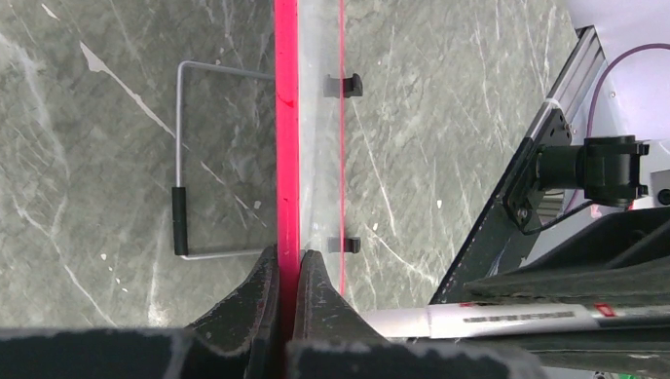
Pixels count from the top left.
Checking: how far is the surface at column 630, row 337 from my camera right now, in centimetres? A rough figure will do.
11 centimetres
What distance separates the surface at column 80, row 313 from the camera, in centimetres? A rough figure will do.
28 centimetres
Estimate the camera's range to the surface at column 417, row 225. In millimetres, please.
493 millimetres
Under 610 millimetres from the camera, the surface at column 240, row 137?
Yes
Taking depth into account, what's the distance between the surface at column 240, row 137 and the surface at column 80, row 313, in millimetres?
179 millimetres
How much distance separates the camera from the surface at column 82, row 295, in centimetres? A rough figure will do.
28 centimetres
